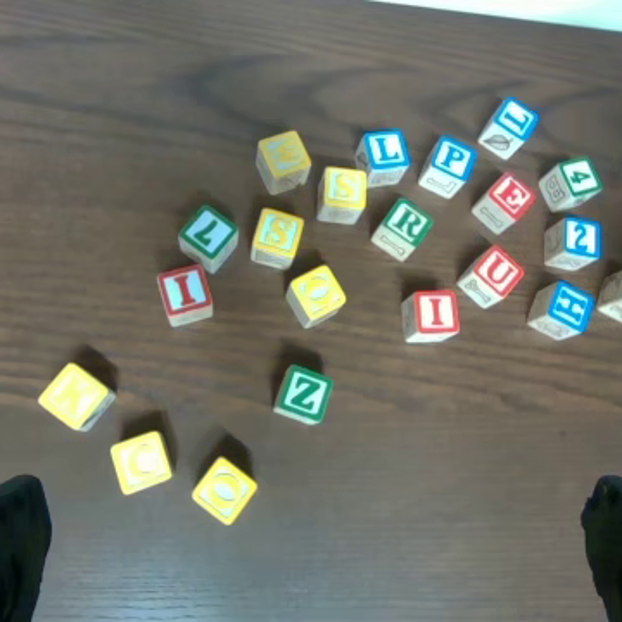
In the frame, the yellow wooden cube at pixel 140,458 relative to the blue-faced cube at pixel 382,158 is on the left.
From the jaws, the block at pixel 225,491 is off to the left as seen in the photo.
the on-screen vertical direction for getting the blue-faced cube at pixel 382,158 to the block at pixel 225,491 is down
